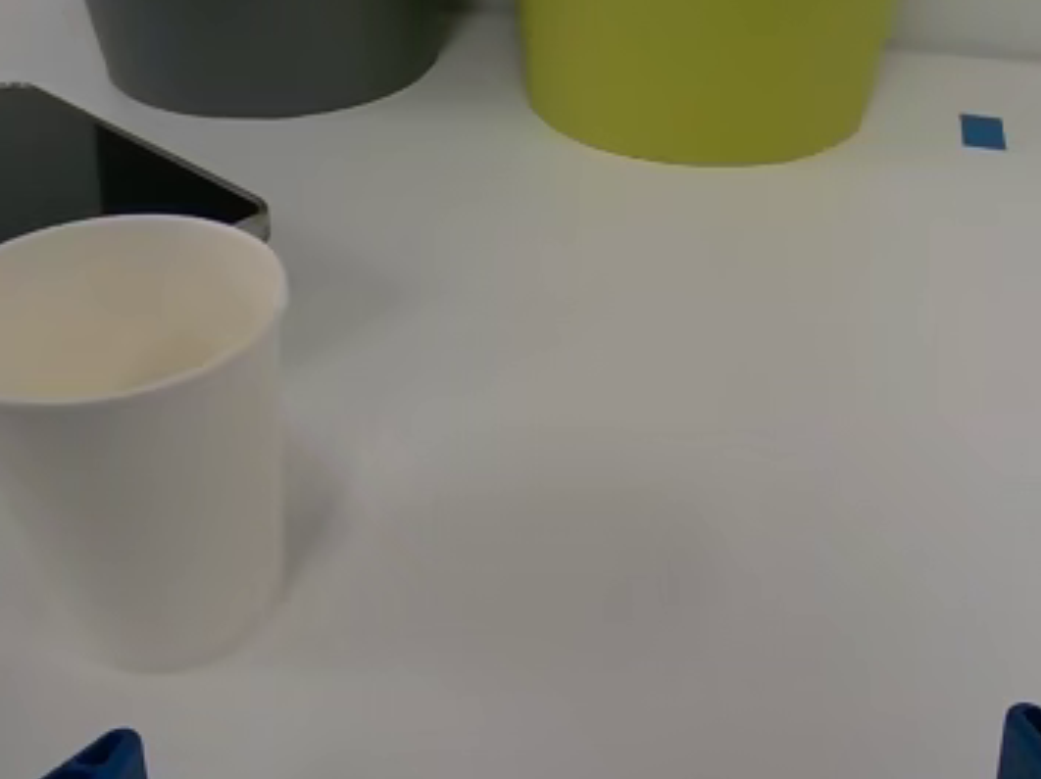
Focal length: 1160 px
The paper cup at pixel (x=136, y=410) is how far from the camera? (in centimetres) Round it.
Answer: It's about 21 cm away.
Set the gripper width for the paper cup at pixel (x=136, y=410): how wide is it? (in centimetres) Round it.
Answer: Roughly 6 cm.
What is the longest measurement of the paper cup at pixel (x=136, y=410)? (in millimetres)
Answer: It measures roughly 94 mm.
